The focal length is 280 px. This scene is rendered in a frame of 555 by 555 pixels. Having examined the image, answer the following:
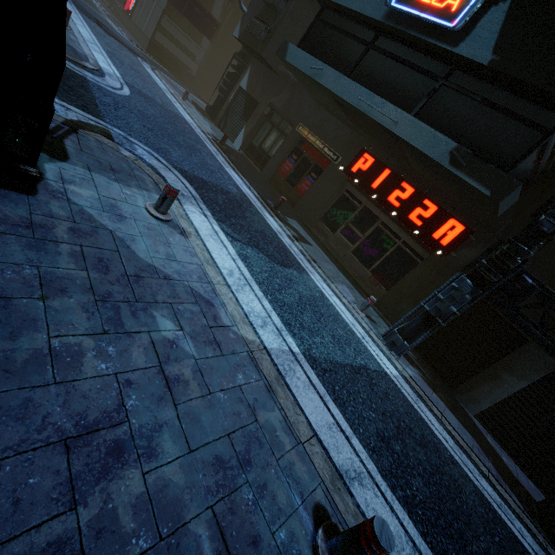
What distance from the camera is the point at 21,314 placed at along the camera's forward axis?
7.38 ft

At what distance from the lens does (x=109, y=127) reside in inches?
243

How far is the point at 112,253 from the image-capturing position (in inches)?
134

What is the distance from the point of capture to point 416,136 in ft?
22.2

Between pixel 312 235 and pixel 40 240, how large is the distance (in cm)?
978

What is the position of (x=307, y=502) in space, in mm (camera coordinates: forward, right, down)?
(2695, 291, 2186)

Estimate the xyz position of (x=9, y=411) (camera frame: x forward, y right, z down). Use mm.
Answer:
(1791, -1732, 865)

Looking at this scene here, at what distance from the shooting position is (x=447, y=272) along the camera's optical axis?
342 inches

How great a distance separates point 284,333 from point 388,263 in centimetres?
693

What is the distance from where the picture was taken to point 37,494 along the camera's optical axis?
5.30ft

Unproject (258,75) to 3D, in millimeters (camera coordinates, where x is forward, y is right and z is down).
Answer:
(14648, -984, -10643)

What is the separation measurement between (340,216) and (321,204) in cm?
95

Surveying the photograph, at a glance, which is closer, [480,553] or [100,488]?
[100,488]

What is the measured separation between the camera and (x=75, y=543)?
1.57 metres

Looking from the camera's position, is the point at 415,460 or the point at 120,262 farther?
the point at 415,460

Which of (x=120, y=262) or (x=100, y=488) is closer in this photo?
(x=100, y=488)

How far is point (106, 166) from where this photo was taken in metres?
4.82

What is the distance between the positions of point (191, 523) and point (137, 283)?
241 centimetres

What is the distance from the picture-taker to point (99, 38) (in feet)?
41.8

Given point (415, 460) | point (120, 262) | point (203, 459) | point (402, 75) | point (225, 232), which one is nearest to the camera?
point (203, 459)

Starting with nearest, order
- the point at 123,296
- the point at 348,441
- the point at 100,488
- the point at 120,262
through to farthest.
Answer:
the point at 100,488
the point at 123,296
the point at 120,262
the point at 348,441

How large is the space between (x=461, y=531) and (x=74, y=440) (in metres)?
5.13

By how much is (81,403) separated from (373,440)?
3.84 m
